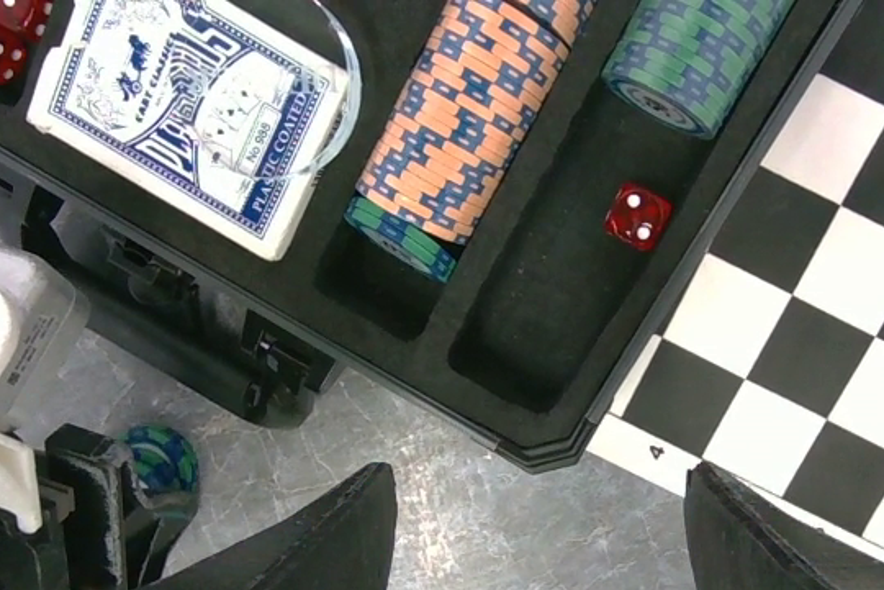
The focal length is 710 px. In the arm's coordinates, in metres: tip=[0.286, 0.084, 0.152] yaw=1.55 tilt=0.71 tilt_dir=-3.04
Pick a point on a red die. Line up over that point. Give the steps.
Red die: at (639, 213)
Going straight down, the gripper lands at: (570, 394)
Offset right in the picture ≈ 0.022 m
Offset up in the picture ≈ 0.059 m
Picture right, in the arm's axes = (cos(yaw), sin(yaw)) = (cos(1.55), sin(1.55)) = (0.021, 1.000)
Picture up, in the arm's axes = (-sin(yaw), cos(yaw)) = (-1.000, 0.021)
Move = offset right × picture right + offset up × picture up = 0.022 × (0.021, 1.000) + 0.059 × (-1.000, 0.021) = (-0.059, 0.023) m
Goal = tip + move = (0.286, 0.084) + (-0.059, 0.023) = (0.227, 0.107) m
Distance to move = √((-0.059)² + 0.023²) = 0.063 m
Lined up before moving (within 0.02 m)? 0.063 ≥ 0.02, so no
